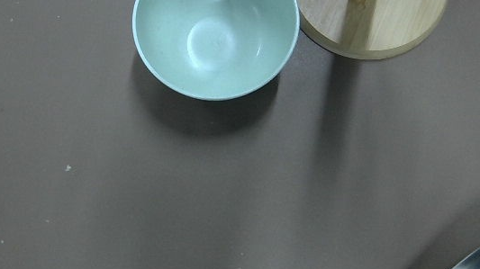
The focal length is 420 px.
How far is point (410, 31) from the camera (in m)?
0.37
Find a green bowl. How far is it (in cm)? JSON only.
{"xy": [215, 15], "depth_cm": 38.1}
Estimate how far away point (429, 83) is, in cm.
37.1
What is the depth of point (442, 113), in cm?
36.5
